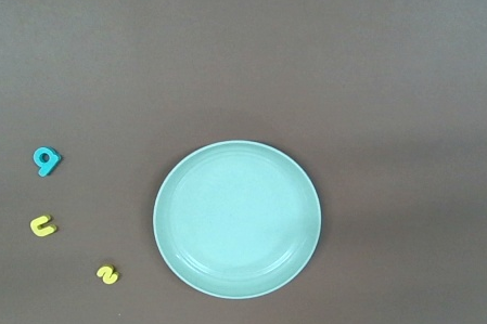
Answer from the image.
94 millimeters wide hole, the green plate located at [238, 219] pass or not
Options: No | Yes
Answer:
No
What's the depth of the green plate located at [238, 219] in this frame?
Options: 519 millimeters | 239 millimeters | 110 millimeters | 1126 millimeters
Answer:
519 millimeters
